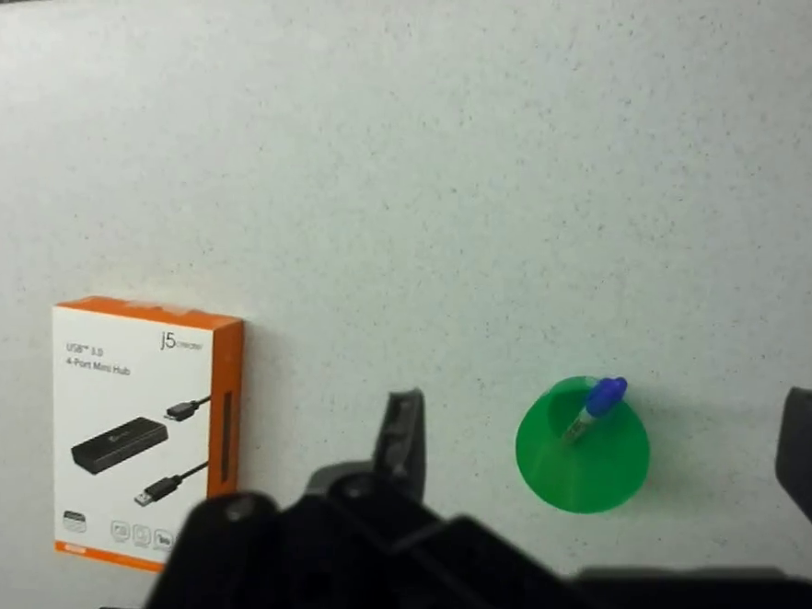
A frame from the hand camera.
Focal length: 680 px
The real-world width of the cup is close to eight centimetres.
